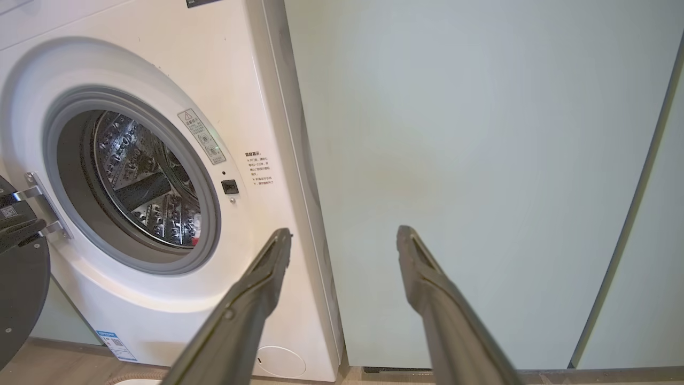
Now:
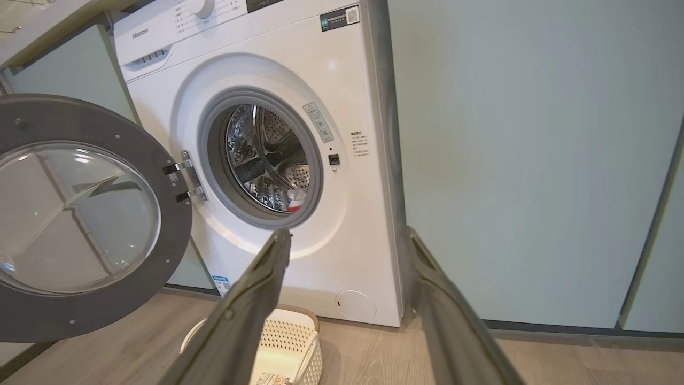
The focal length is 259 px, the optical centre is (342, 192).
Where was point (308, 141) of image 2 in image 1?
[191, 162]
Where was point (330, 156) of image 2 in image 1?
[224, 182]
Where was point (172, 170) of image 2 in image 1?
[7, 202]
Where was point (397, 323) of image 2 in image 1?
[332, 377]
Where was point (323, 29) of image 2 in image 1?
[188, 4]
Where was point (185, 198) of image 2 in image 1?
[31, 239]
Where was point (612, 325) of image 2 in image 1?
[565, 365]
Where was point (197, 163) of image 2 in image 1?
[49, 190]
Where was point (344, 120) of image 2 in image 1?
[234, 136]
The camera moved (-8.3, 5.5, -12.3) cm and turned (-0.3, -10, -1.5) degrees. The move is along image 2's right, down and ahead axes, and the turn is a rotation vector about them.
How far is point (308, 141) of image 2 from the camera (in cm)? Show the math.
In image 1: (191, 162)
Lens distortion: small
Without the rotation = (191, 162) rotated by (0.3, 10, 1.5) degrees = (247, 160)
Parallax in x = 247 − 308 = -61 px
Pixels from centre = 247 − 342 = -95 px
Depth = (focal length × move right − pixels from centre × move ahead) ÷ parallax = (259 × (-8.3) − (-95) × (-12.3)) ÷ (-61) = (-2149.7 − 1168.5) ÷ (-61) = -3318.2 ÷ (-61) = 54.4 cm
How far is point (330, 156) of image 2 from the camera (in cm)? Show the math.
In image 1: (224, 182)
Lens distortion: small
Without the rotation = (224, 182) rotated by (0.3, 10, 1.5) degrees = (275, 179)
Parallax in x = 275 − 330 = -55 px
Pixels from centre = 275 − 342 = -67 px
Depth = (focal length × move right − pixels from centre × move ahead) ÷ parallax = (259 × (-8.3) − (-67) × (-12.3)) ÷ (-55) = (-2149.7 − 824.1) ÷ (-55) = -2973.8 ÷ (-55) = 54.1 cm
